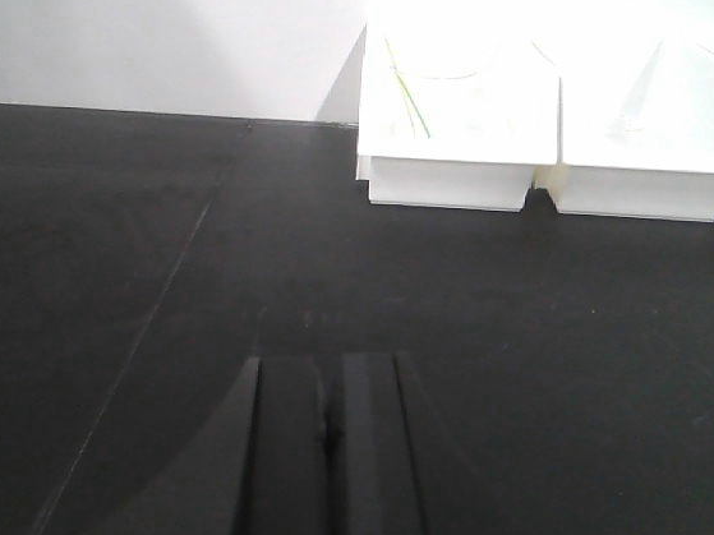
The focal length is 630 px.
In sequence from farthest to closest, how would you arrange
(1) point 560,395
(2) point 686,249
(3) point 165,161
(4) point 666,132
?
(4) point 666,132 > (3) point 165,161 > (2) point 686,249 > (1) point 560,395

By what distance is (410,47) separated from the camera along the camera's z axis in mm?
658

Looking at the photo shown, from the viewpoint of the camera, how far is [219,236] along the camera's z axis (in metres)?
0.47

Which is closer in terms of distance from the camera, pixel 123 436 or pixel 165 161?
pixel 123 436

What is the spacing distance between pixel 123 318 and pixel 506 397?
22.9 centimetres

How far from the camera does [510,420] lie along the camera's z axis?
0.33m

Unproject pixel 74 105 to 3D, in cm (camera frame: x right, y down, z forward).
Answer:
(-32.3, -18.6, 70.6)

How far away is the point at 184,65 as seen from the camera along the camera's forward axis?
686 millimetres

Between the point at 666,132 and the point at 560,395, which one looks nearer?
the point at 560,395

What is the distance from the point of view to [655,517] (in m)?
0.29

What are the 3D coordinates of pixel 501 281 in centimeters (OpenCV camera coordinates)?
(9.9, 0.9, 44.2)

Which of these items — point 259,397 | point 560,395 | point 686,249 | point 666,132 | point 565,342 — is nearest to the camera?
point 259,397

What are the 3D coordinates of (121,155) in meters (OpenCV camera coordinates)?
(-0.226, -0.108, 0.596)

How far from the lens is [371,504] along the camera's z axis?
0.257 feet

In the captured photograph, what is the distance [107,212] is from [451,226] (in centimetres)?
27.4

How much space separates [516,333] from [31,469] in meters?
0.27

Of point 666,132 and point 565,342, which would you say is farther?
point 666,132

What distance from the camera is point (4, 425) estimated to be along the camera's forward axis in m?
0.31

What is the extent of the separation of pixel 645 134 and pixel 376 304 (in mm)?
406

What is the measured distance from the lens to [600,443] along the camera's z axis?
325mm

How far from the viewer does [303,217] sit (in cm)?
50.5

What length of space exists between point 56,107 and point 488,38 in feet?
1.58

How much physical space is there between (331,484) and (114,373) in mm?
291
